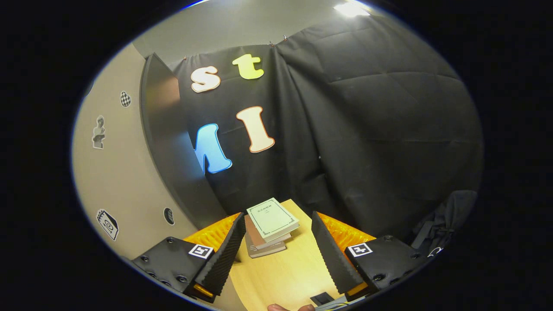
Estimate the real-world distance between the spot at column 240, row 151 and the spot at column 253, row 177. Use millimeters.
194 millimeters
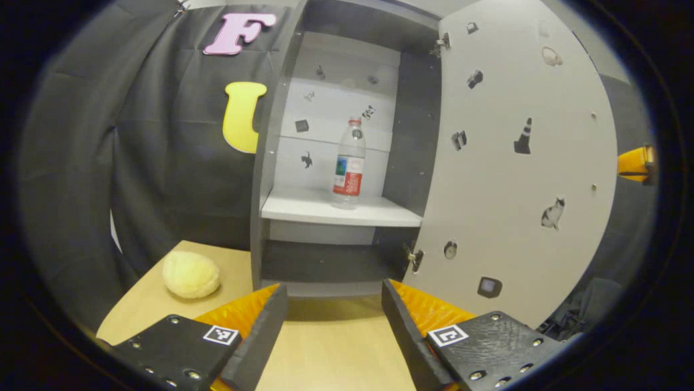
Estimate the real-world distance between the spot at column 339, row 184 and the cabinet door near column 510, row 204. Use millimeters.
374 millimeters
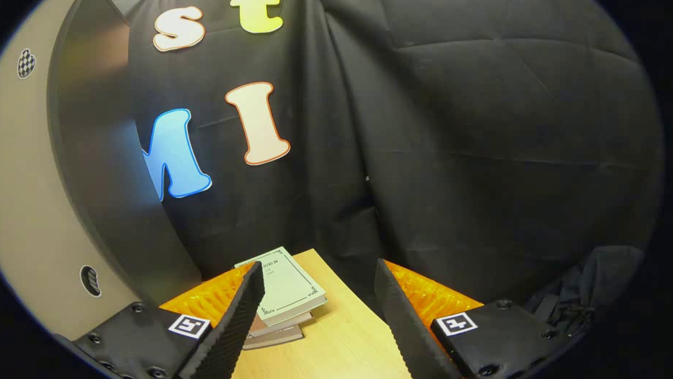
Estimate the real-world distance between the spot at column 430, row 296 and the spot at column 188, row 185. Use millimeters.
716 millimeters
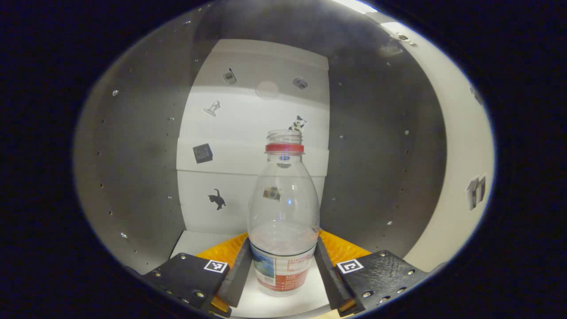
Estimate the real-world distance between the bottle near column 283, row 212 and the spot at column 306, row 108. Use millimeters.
343 millimeters
